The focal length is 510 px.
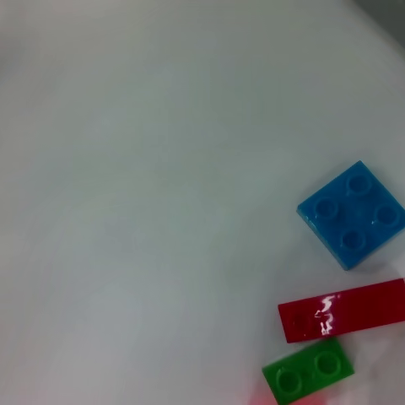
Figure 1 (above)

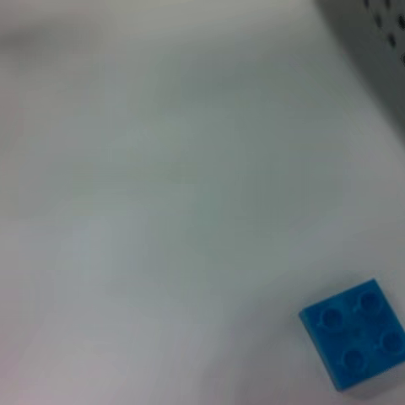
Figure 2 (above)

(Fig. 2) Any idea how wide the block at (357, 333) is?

Roughly 33 mm.

